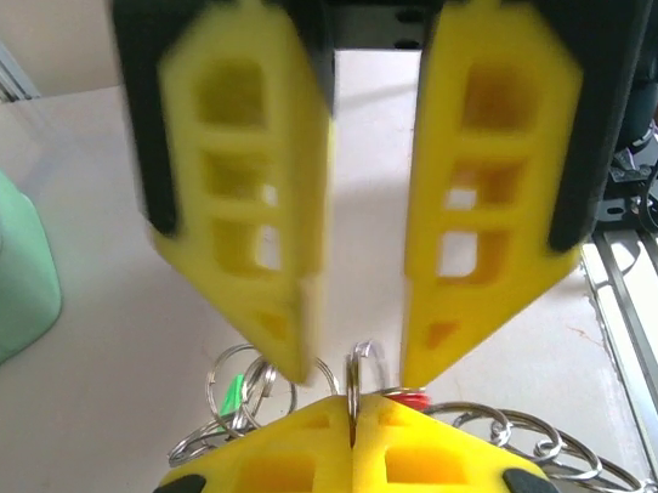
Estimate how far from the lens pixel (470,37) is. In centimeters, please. around 6.1 cm
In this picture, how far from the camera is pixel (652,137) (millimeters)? around 362 mm
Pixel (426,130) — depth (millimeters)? around 66 mm
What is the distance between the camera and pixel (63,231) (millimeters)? around 466 mm
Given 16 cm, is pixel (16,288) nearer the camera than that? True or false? false
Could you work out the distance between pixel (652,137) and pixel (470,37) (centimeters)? around 38.7 cm
